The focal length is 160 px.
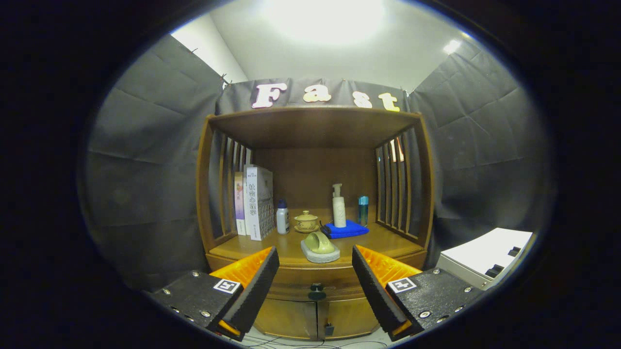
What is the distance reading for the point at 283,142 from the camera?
555mm

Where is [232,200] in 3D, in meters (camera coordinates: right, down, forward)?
(-0.253, 0.071, 0.444)

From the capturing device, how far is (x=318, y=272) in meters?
0.28

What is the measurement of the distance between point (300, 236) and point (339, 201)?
0.19m

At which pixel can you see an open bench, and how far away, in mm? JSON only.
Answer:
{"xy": [384, 243], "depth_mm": 382}

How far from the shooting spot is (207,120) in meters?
0.31

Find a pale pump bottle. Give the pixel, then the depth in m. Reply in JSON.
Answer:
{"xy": [338, 207], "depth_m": 0.553}

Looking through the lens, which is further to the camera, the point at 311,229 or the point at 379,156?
the point at 379,156

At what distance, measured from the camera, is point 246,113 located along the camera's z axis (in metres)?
0.32

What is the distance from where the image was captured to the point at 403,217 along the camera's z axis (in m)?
0.42

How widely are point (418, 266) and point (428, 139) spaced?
0.36m

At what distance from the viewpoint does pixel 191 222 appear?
675mm

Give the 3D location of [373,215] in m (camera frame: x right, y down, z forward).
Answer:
(0.255, 0.172, 0.642)

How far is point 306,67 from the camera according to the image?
1.81 meters

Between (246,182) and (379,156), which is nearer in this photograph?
(246,182)

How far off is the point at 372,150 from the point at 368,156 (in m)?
0.04

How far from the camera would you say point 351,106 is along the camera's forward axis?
32.1cm

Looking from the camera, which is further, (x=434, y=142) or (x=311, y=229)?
(x=434, y=142)

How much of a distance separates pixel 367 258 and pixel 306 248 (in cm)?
24.8
